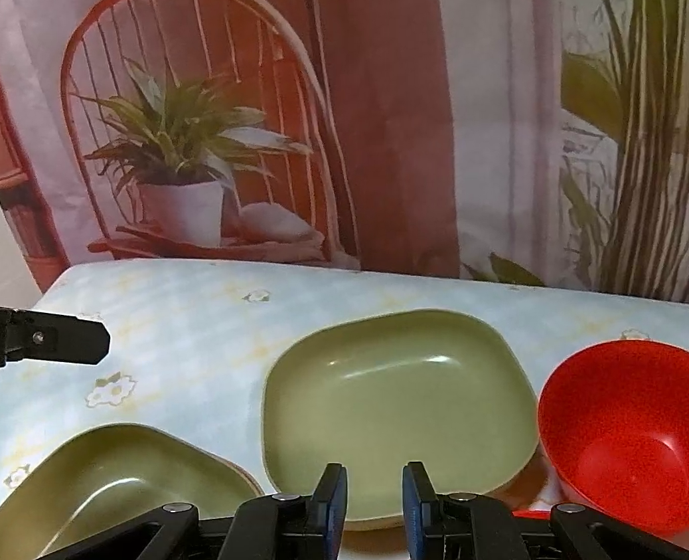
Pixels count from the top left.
<question>Which is further into the scene, the spot at (0,145) or the spot at (280,421)?
Options: the spot at (280,421) | the spot at (0,145)</question>
<answer>the spot at (0,145)</answer>
<question>Is the spot at (471,12) nearer the camera than the spot at (326,286) is?
Options: Yes | No</question>
<answer>Yes</answer>
<question>Give me the direct distance from the spot at (0,145) to the spot at (280,421).
Options: 38 centimetres | 75 centimetres | 19 centimetres | 150 centimetres</question>
<answer>75 centimetres</answer>
<question>What is the distance between the spot at (445,102) and the spot at (326,286), measured point to point?
Options: 19 centimetres | 13 centimetres</question>
<answer>19 centimetres</answer>
<question>When you look at this photo, can you tell me which of the two, the spot at (146,74) or the spot at (599,175), is positioned farther away from the camera that took it?
Options: the spot at (146,74) | the spot at (599,175)</question>
<answer>the spot at (146,74)</answer>
